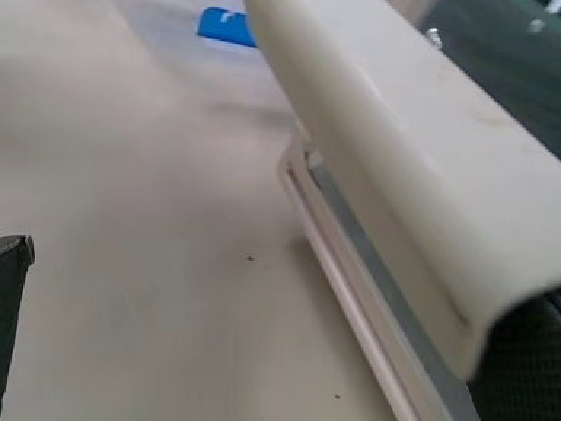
Between pixel [300, 297] and pixel [315, 21], the one that comes first in depth is pixel [315, 21].
Of pixel [322, 313] and pixel [363, 150], nearest the camera position is pixel [363, 150].
Of pixel [322, 50] and pixel [494, 211], the camera is closer to pixel [494, 211].
The distance between the lens and pixel [366, 124] is 0.089 m.
